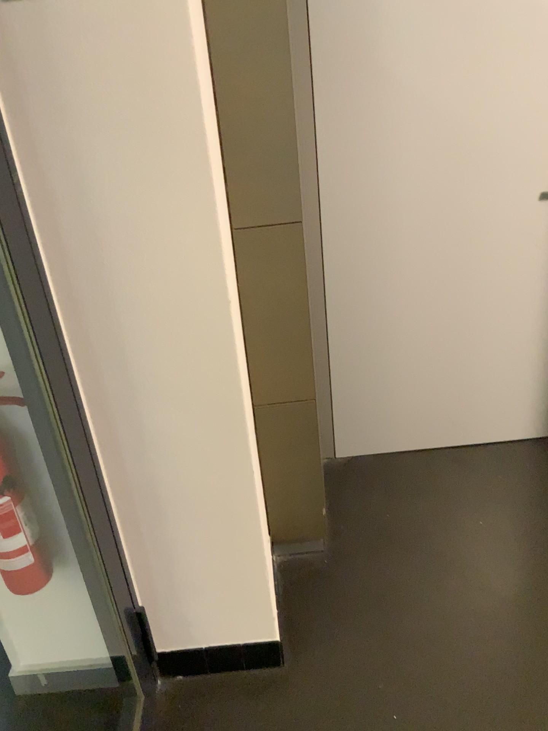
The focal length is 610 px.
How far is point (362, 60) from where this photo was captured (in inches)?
70.2

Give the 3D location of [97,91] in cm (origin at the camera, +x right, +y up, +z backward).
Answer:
(-29, 44, -100)

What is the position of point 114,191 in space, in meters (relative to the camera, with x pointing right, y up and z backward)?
(-0.28, 0.29, -1.08)

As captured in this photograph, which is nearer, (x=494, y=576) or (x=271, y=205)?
(x=271, y=205)

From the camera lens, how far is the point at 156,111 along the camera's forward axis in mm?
1021

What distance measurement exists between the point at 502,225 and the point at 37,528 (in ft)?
5.46

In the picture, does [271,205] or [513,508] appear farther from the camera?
[513,508]

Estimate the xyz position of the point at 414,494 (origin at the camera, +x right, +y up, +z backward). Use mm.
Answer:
(504, -487, -2178)

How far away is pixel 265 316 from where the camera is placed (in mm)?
1585

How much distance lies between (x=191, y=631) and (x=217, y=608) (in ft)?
0.34

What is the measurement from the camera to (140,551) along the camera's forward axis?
1.46m

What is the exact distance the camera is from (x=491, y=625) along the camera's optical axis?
5.46ft

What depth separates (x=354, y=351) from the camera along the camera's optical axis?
2225mm

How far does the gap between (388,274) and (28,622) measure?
1.50 meters

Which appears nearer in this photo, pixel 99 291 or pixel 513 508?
pixel 99 291

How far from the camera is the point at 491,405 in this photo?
92.4 inches

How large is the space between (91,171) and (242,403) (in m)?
0.55

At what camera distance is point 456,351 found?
2234 millimetres

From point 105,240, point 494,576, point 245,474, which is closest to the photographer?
point 105,240

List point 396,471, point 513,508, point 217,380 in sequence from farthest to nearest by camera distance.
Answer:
point 396,471 → point 513,508 → point 217,380

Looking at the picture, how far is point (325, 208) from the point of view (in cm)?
198

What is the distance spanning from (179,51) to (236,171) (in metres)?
0.45

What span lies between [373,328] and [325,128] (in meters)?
0.70
